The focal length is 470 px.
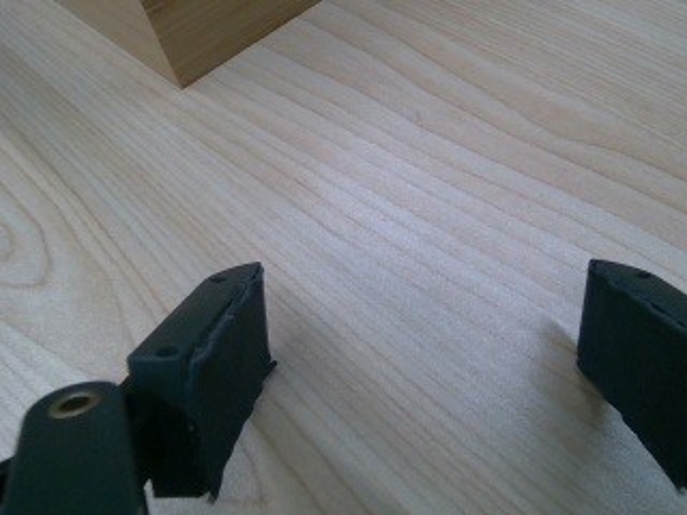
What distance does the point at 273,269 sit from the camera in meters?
0.117

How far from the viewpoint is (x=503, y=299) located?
0.108 metres

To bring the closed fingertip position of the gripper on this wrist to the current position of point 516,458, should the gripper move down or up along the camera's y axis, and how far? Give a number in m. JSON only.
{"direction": "down", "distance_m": 0.034}

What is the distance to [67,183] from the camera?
13.6 centimetres

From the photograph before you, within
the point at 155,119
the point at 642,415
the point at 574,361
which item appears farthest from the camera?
the point at 155,119

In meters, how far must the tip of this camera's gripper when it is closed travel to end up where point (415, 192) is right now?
0.028

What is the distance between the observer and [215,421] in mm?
67

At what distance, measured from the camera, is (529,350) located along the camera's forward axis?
101 millimetres

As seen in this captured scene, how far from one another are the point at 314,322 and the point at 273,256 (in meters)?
0.021

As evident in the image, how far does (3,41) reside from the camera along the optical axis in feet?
0.561

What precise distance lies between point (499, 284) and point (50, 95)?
0.150 m

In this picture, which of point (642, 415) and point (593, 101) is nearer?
point (642, 415)

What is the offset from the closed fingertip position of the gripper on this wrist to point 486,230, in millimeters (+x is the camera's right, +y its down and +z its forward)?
(18, -13, 7)

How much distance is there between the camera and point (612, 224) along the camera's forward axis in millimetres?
116

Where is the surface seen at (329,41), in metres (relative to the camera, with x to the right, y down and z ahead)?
(-0.004, -0.074, 0.161)

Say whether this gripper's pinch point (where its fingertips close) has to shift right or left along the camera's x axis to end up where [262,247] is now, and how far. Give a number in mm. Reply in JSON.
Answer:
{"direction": "left", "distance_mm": 39}

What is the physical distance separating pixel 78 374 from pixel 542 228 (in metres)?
0.115

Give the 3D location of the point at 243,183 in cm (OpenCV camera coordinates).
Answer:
(-2.7, -2.0, 13.2)

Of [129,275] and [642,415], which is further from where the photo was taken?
[129,275]

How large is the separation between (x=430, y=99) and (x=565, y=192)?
5.0 centimetres

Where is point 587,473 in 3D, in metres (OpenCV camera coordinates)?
(0.048, 0.043, 0.088)

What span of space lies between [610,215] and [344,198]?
0.071 m

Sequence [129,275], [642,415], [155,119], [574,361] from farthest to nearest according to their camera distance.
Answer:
[155,119]
[129,275]
[574,361]
[642,415]

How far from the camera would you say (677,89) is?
0.138 meters

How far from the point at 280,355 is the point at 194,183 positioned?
57 millimetres

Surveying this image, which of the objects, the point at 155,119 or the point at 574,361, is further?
the point at 155,119

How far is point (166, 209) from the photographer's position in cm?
12.9
